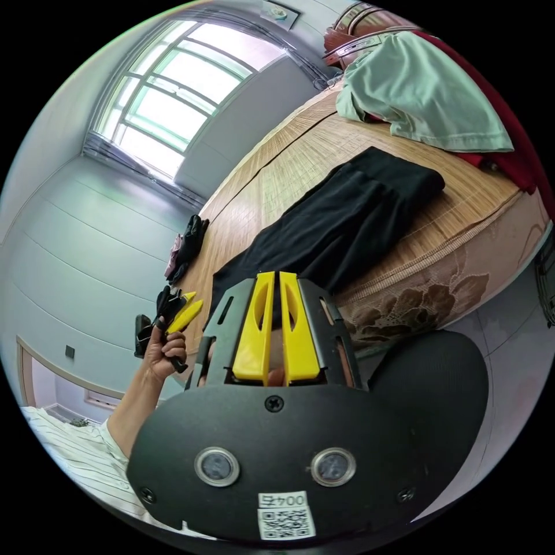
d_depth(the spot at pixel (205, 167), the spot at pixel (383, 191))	226 centimetres
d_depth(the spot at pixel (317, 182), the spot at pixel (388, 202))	23 centimetres
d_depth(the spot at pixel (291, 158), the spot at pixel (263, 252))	24 centimetres
